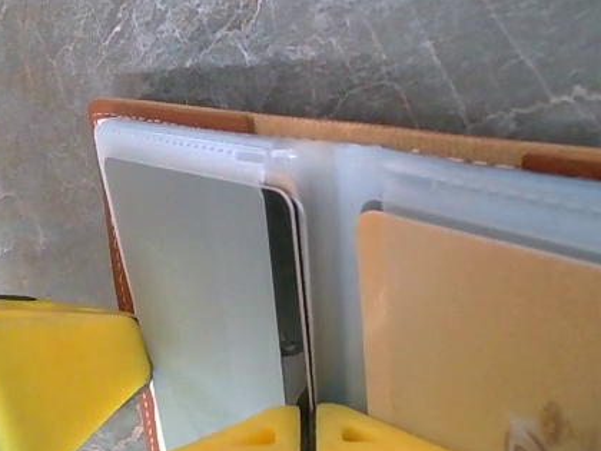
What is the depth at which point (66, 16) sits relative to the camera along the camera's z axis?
0.139m

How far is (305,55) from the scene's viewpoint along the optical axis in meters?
0.090

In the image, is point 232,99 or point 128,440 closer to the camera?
point 232,99

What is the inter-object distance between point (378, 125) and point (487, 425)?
44 mm

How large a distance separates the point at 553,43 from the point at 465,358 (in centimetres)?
3.9

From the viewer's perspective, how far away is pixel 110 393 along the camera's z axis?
0.391 ft

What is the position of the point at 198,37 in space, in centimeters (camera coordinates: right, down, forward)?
(-2.0, -3.6, 10.7)

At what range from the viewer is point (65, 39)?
14.2 cm

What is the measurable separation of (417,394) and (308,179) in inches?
1.29

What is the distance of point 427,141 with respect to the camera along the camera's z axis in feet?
0.244

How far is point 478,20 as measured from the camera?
0.070 meters

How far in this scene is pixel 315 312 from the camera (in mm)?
84

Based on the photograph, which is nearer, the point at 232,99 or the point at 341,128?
the point at 341,128

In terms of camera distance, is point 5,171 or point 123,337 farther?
point 5,171

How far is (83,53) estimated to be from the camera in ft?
0.451

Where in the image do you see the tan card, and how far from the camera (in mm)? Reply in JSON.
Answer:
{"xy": [533, 355], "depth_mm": 62}

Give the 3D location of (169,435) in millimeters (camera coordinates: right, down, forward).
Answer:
(-31, 50, 132)
